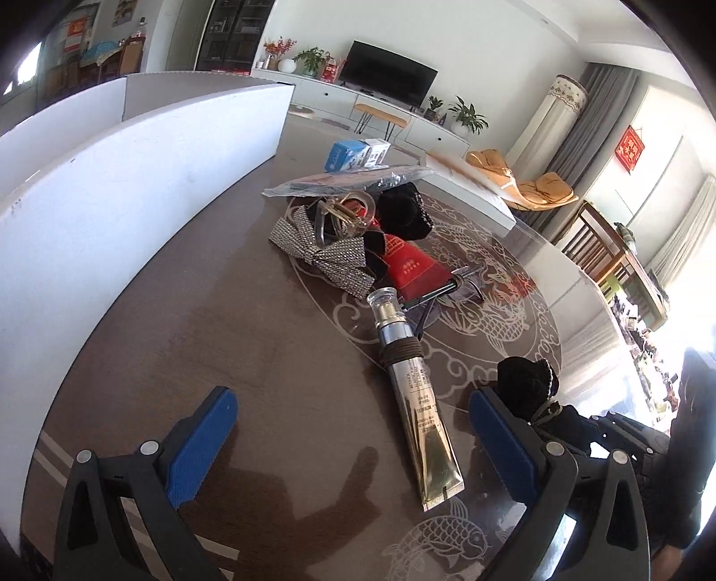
the rhinestone bow at (322, 254) depth value ... 0.185 metres
depth to the blue box at (344, 154) ... 0.288 metres
Distance (the white box wall at (134, 187), the plastic bag at (348, 181)) ... 0.172 metres
distance camera to the gold tube at (420, 402) ... 0.145 metres
distance camera to the spot at pixel (125, 342) ... 0.118 metres
depth of the plastic bag at (348, 181) ... 0.223 metres
the red packet at (412, 268) camera range ... 0.204 metres
the white box wall at (134, 187) observed depth ... 0.108 metres
